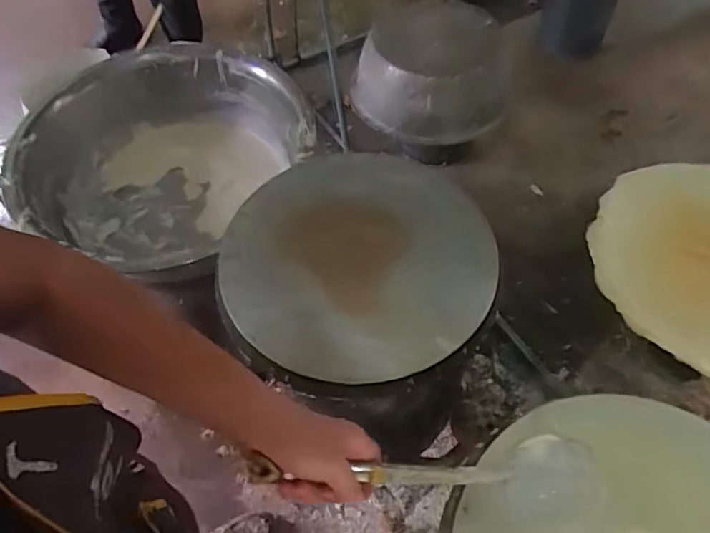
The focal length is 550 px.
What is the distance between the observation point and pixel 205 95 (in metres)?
1.233

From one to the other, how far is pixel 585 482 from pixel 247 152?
95.6 centimetres

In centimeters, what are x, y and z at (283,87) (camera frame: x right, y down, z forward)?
(-14.9, -37.6, 115.3)

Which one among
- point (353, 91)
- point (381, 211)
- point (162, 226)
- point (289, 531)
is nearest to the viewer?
point (381, 211)

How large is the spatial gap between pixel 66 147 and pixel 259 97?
0.405m

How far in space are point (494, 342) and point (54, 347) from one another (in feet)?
4.484

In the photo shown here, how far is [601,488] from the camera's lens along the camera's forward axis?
1.761 ft

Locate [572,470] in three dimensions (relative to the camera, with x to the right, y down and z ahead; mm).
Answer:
(216, 203, 547)

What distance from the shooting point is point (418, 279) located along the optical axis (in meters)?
0.784

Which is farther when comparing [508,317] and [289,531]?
[508,317]

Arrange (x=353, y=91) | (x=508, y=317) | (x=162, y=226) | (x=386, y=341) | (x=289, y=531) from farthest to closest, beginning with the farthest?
(x=353, y=91) > (x=508, y=317) > (x=289, y=531) > (x=162, y=226) > (x=386, y=341)

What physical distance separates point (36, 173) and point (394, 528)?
3.635 ft

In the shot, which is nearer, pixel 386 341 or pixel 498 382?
pixel 386 341

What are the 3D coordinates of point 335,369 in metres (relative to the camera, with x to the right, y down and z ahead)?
(-0.025, 0.131, 0.700)

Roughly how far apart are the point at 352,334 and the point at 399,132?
115.7 centimetres

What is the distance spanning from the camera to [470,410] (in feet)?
3.595

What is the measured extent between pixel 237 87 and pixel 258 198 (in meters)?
0.408

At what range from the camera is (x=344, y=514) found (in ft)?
4.441

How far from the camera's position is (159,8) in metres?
1.976

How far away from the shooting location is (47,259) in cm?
39.6

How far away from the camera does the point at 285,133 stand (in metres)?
1.188

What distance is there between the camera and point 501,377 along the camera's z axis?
1.219 m

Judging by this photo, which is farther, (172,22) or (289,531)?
(172,22)
